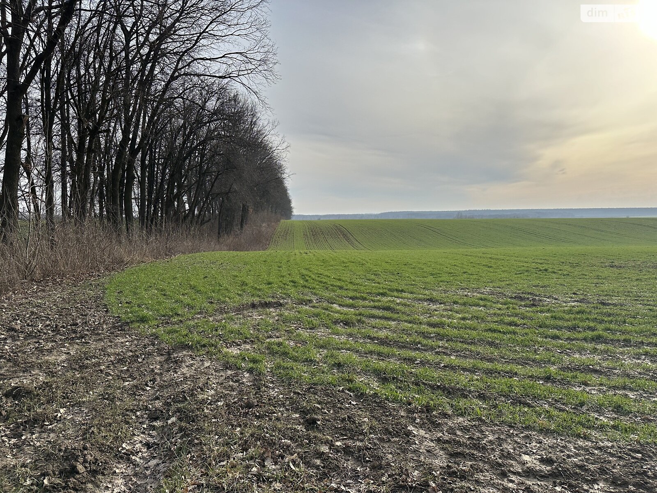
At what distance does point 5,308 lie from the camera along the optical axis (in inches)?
271

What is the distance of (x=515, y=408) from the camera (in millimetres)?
3867

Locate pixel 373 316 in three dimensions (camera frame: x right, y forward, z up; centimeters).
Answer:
(98, 768, -153)

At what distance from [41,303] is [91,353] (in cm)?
334

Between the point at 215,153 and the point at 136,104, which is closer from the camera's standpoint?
the point at 136,104

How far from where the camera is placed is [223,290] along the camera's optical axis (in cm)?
970

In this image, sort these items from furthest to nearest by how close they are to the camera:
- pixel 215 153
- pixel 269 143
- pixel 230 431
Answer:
pixel 269 143 > pixel 215 153 > pixel 230 431

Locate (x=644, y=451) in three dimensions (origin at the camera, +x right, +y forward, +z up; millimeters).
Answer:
(2853, 3176, -1848)

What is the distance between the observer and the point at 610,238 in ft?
152

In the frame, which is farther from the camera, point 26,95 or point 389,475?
point 26,95

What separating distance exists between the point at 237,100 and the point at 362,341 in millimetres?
27422

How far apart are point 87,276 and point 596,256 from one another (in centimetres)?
2367

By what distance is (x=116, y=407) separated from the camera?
3.84 metres

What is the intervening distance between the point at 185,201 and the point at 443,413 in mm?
33152

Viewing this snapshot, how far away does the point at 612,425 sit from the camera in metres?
3.58

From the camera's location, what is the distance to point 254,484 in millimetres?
2766

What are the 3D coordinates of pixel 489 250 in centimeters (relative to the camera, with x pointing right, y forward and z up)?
(1188, 2592, -29)

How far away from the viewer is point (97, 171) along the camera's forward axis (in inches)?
563

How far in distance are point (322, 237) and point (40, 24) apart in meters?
43.3

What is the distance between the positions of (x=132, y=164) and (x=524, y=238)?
47.4 metres

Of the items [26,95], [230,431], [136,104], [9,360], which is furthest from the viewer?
[136,104]

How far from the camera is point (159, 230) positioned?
20547mm

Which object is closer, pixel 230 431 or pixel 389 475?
pixel 389 475
